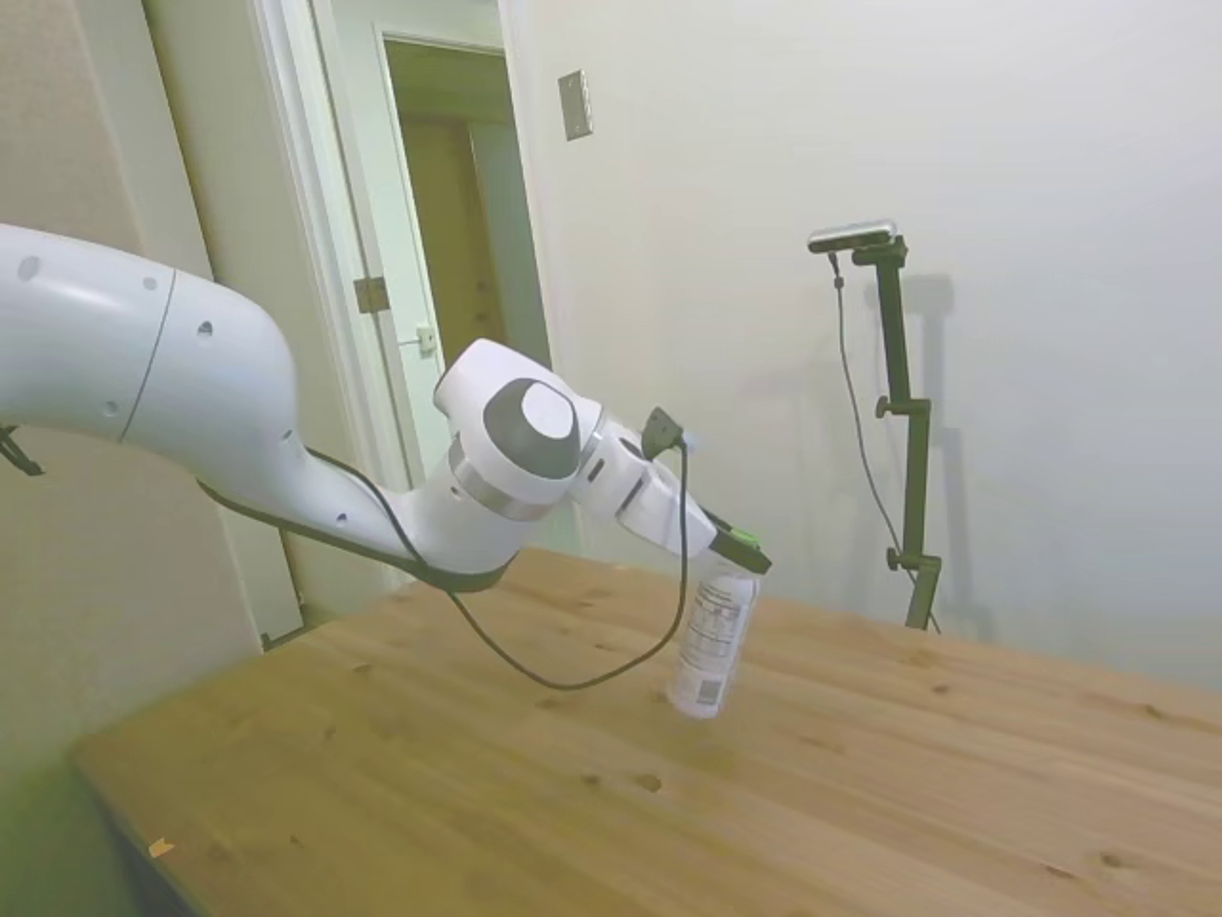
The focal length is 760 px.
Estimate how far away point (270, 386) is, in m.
0.449
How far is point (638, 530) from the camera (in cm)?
62.7
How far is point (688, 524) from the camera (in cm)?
62.6
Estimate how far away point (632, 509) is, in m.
0.627
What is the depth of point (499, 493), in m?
0.568
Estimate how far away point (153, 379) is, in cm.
41.4
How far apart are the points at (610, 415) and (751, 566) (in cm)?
20.4
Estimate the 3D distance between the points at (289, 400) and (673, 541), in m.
0.316
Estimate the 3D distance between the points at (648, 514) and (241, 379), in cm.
32.2
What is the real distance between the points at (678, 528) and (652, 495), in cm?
3.5
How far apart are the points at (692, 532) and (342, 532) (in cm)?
27.4
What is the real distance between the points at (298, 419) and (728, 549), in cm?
40.3
